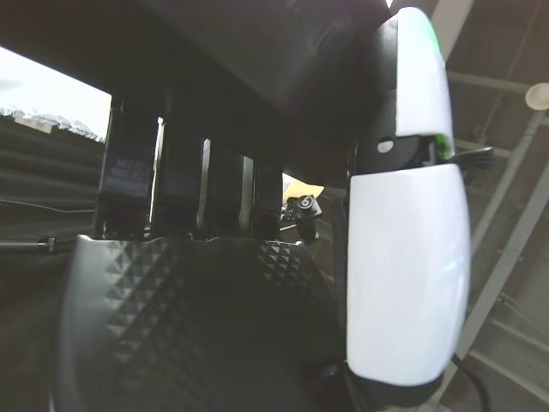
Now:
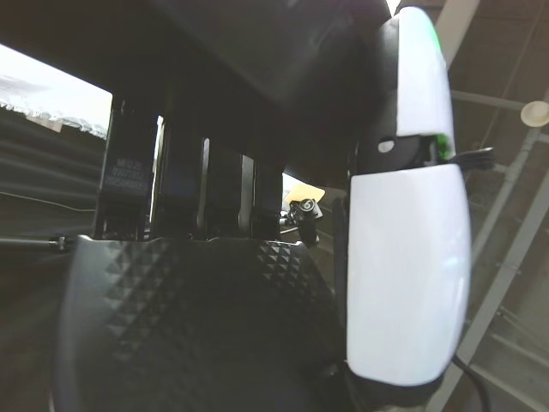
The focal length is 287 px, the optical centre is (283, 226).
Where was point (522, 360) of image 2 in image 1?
[522, 345]
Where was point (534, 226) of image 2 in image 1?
[537, 211]
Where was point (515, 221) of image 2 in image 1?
[518, 207]
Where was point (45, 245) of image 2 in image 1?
[34, 246]
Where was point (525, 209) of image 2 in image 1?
[527, 195]
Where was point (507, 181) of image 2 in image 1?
[510, 167]
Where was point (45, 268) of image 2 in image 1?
[35, 271]
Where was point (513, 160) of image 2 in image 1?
[516, 144]
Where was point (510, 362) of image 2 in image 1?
[510, 347]
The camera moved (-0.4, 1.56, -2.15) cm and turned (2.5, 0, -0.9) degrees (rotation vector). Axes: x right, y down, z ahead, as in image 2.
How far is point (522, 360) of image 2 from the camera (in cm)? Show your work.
Same point in image 1: (522, 345)
Lens distortion: too large to triangulate
Depth ≈ 209.7 cm
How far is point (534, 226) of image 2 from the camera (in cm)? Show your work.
Same point in image 1: (537, 211)
Lens distortion: too large to triangulate
Depth ≈ 195.2 cm
